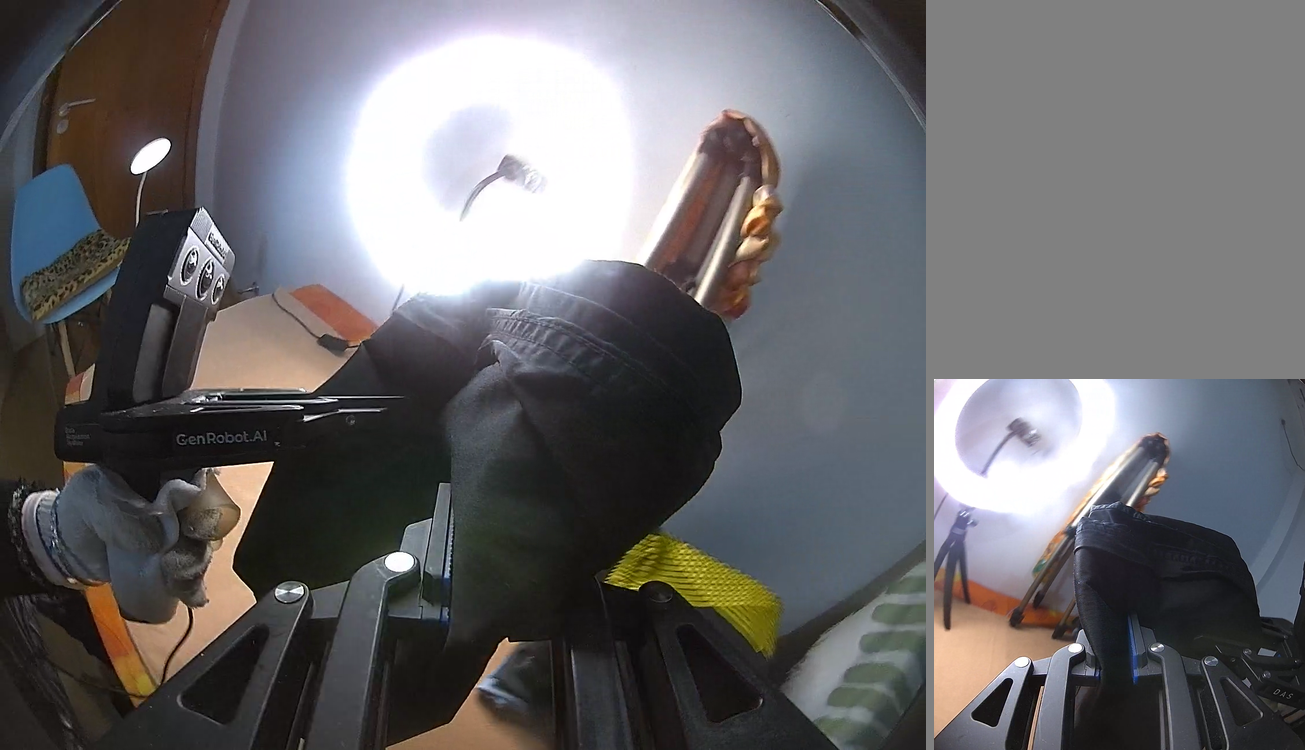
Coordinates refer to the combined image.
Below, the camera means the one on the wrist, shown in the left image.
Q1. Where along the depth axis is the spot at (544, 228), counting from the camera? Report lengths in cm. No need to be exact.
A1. 39 centimetres.

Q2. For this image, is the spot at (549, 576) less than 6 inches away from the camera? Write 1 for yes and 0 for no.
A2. 1

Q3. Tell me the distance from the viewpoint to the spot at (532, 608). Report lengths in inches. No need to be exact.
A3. 3 inches.

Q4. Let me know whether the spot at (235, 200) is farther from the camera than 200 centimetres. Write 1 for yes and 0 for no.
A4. 0

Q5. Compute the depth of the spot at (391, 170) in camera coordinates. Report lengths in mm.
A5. 557 millimetres.

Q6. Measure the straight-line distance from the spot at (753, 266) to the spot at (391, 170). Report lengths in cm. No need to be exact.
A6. 60 centimetres.

